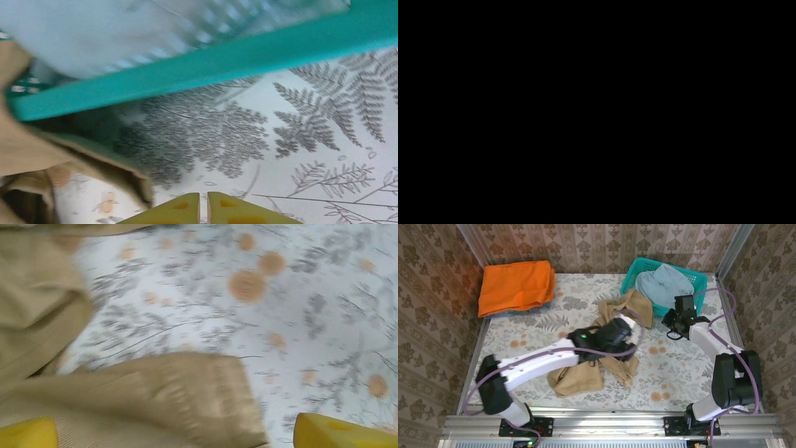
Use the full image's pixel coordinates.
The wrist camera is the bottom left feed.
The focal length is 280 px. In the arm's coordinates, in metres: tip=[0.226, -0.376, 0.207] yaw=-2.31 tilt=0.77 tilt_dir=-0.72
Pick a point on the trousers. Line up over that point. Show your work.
Trousers: pixel (29, 304)
Where the gripper would land: (176, 422)
Error right in the image: about -0.147 m
Error up in the image: about 0.115 m
Image right, in the arm's axes = (cos(yaw), sin(yaw)) = (cos(-2.31), sin(-2.31)) = (-0.674, -0.739)
Image up, in the arm's axes = (-sin(yaw), cos(yaw)) = (0.739, -0.674)
Move = error right * image right + error up * image up = -0.147 * (-0.674, -0.739) + 0.115 * (0.739, -0.674) = (0.184, 0.031) m
Target = tip + move = (0.226, -0.376) + (0.184, 0.031) = (0.410, -0.345) m
Distance to move = sqrt(0.184^2 + 0.031^2) = 0.187 m
Lined up already (within 0.02 m)? 0.187 >= 0.02, so no
